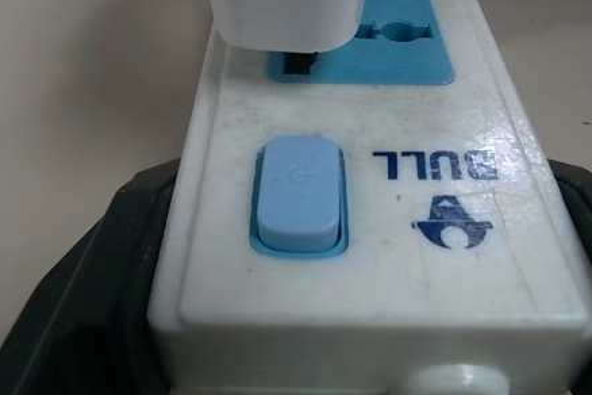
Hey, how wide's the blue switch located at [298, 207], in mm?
12 mm
